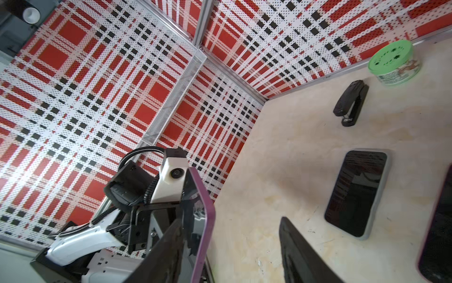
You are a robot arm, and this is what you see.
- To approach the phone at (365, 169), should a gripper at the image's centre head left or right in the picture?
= right
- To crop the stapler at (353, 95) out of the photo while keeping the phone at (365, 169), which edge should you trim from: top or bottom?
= top
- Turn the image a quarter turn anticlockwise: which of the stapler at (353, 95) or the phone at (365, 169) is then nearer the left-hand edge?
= the stapler
